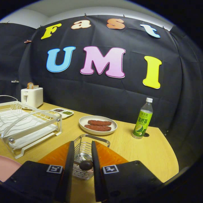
Input: Kindly provide the distance between the white dish rack at 22,124 and the point at 148,107. Reply in plain English.
Output: I'd say 56.8 cm.
Input: Which is farther from the spot the photo was taken from, the wooden table at 150,152 or the point at 148,107? Reply in plain English.
Output: The point at 148,107 is more distant.
Input: Range to the orange mat at 111,156? Reply in plain English.
Output: The orange mat at 111,156 sits about 9.3 cm away.
Input: Need depth of the white toaster at 31,96 from the camera. Reply in plain English.
Output: Somewhere near 48.0 cm.
Input: What depth does the camera see the white dish rack at 22,124 at? Reply in plain English.
Output: Roughly 28.9 cm.
